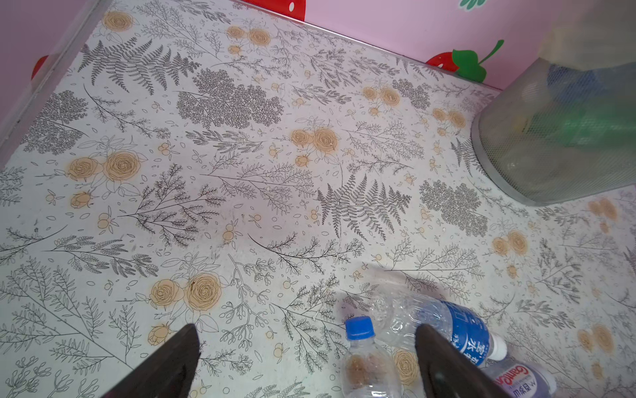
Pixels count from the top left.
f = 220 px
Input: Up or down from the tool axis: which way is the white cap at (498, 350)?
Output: down
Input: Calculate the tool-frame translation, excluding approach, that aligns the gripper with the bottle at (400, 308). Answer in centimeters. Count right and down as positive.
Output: 10.3, 12.4
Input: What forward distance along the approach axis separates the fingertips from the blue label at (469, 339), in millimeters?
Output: 91
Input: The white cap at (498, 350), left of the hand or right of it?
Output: right
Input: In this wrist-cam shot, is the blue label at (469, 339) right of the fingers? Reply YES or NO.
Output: YES.
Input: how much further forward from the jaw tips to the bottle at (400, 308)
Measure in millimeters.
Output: 115
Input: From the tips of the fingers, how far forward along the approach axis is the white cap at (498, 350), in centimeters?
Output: 10.2
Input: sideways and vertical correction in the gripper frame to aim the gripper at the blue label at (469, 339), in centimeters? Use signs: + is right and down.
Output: 17.2, 14.0
